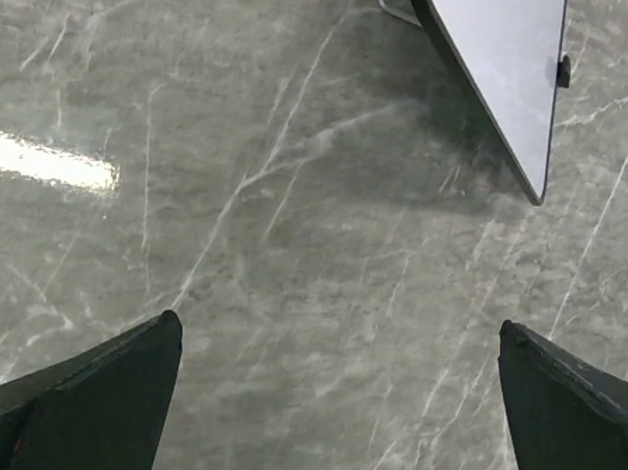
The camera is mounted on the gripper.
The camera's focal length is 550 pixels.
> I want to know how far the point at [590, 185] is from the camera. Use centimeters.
47.8 cm
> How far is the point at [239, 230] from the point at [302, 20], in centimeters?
14.9 cm
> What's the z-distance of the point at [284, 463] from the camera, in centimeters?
35.7 cm
